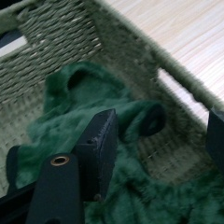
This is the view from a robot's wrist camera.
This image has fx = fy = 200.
Prompt: Camera distance of the cloth seen at (x=88, y=93) in cm?
Response: The cloth seen at (x=88, y=93) lies at roughly 28.8 cm from the camera.

Prompt: Estimate the distance from the camera to the basket wall seen at (x=62, y=32). Answer in cm.
Response: In this image, the depth of the basket wall seen at (x=62, y=32) is roughly 28.0 cm.

Prompt: distance from the surface at (x=111, y=57) to the cloth seen at (x=88, y=93) in cm?
Response: The distance of the surface at (x=111, y=57) from the cloth seen at (x=88, y=93) is about 6.9 cm.

Prompt: Please report the distance between the lens and the surface at (x=10, y=35). Answer in cm.
Response: The depth at the surface at (x=10, y=35) is 36.8 cm.

Prompt: What's the distance from my viewpoint to the surface at (x=106, y=36) in cm?
Response: From the lens, the surface at (x=106, y=36) is about 27.4 cm away.

